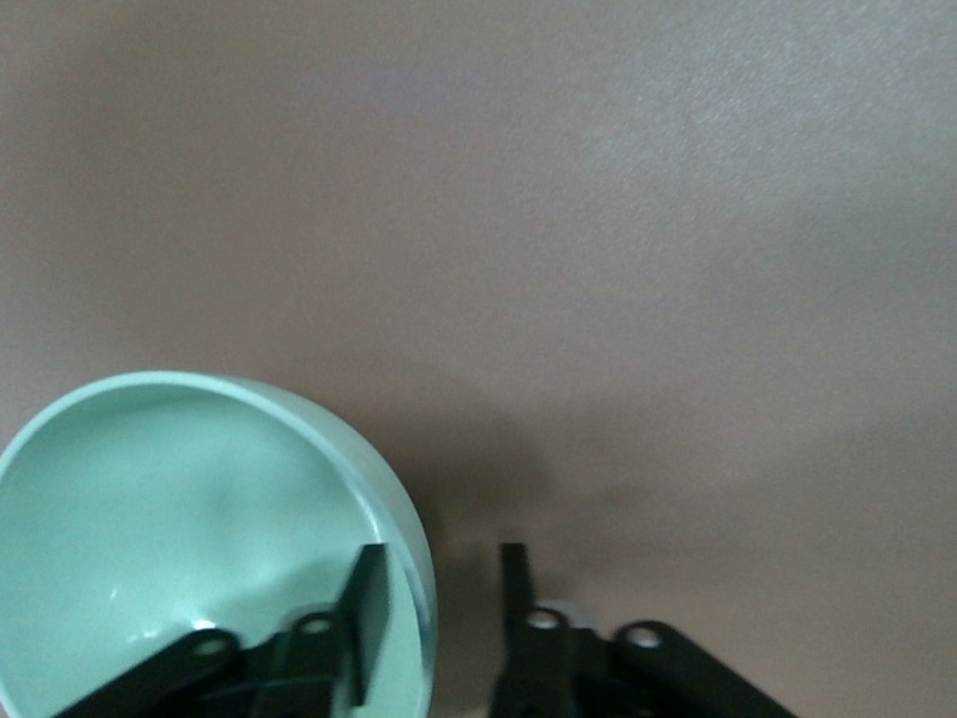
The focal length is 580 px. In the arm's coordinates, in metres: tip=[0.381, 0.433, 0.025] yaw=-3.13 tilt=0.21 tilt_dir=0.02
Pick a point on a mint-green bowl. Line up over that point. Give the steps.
Mint-green bowl: at (174, 501)
Spot straight below the gripper: (444, 572)
Offset right in the picture ≈ -0.088 m
Offset up in the picture ≈ 0.015 m
Picture right, in the arm's axes = (cos(yaw), sin(yaw)) = (cos(-3.13), sin(-3.13)) = (-1.000, -0.012)
Picture up, in the arm's axes = (-sin(yaw), cos(yaw)) = (0.012, -1.000)
Move = offset right × picture right + offset up × picture up = -0.088 × (-1.000, -0.012) + 0.015 × (0.012, -1.000) = (0.088, -0.014) m
Target = tip + move = (0.381, 0.433) + (0.088, -0.014) = (0.469, 0.419) m
Length of the move = √(0.088² + (-0.014)²) = 0.089 m
Lined up before moving (within 0.02 m)? 0.089 ≥ 0.02, so no
